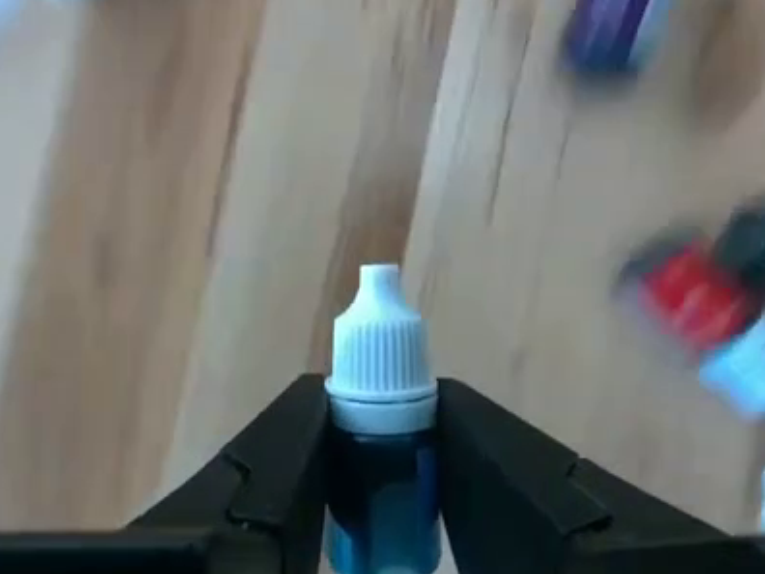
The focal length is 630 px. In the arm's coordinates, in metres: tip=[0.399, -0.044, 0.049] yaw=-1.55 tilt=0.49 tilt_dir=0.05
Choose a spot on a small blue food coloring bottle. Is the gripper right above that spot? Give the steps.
Small blue food coloring bottle: at (383, 499)
Where the gripper would land: (390, 410)
Gap right in the picture ≈ -0.002 m
Gap up in the picture ≈ -0.012 m
Picture right, in the arm's axes = (cos(yaw), sin(yaw)) = (cos(-1.55), sin(-1.55)) = (0.021, -1.000)
Picture up, in the arm's axes = (-sin(yaw), cos(yaw)) = (1.000, 0.021)
Move = gap right * picture right + gap up * picture up = -0.002 * (0.021, -1.000) + (-0.012) * (1.000, 0.021) = (-0.012, 0.002) m
Target = tip + move = (0.399, -0.044) + (-0.012, 0.002) = (0.387, -0.042) m
Length of the move = sqrt((-0.012)^2 + 0.002^2) = 0.012 m
Lined up (within 0.02 m)? 0.012 < 0.02, so yes
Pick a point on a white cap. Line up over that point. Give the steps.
White cap: at (383, 350)
Where the gripper would land: (390, 410)
Gap right in the picture ≈ -0.003 m
Gap up in the picture ≈ 0.009 m
Picture right, in the arm's axes = (cos(yaw), sin(yaw)) = (cos(-1.55), sin(-1.55)) = (0.021, -1.000)
Picture up, in the arm's axes = (-sin(yaw), cos(yaw)) = (1.000, 0.021)
Move = gap right * picture right + gap up * picture up = -0.003 * (0.021, -1.000) + 0.009 * (1.000, 0.021) = (0.009, 0.003) m
Target = tip + move = (0.399, -0.044) + (0.009, 0.003) = (0.408, -0.041) m
Length of the move = sqrt(0.009^2 + 0.003^2) = 0.009 m
Lined up before moving (within 0.02 m)? 0.009 < 0.02, so yes
